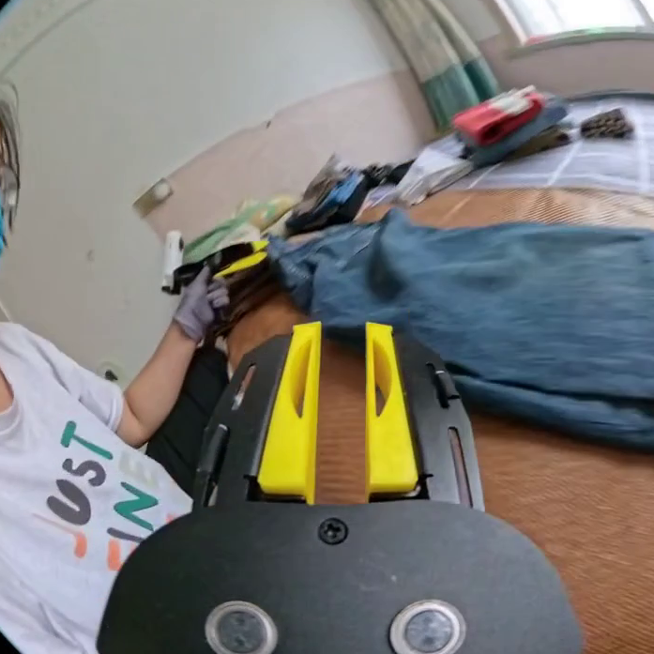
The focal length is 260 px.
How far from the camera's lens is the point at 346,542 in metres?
0.043

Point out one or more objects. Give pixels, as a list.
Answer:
- white T-shirt (22, 474)
- jeans (557, 313)
- mat (649, 550)

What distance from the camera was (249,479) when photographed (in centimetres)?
6.3

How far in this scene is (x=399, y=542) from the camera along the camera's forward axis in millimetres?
42

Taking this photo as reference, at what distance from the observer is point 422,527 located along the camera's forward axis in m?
0.043

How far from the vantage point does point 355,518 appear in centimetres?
4.7

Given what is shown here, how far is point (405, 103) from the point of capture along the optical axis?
196.0 cm

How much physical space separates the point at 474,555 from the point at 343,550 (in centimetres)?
2.7

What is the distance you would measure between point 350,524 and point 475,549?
27mm

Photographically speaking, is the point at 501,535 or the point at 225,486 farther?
the point at 225,486

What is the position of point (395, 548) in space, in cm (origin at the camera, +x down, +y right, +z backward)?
(4.5, 1.3, -4.1)

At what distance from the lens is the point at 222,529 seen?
0.046m

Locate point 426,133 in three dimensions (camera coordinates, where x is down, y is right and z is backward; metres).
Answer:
(-1.971, 0.954, -2.141)

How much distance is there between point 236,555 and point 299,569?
0.013 metres

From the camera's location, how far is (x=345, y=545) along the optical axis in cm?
4.2

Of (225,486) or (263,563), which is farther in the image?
(225,486)
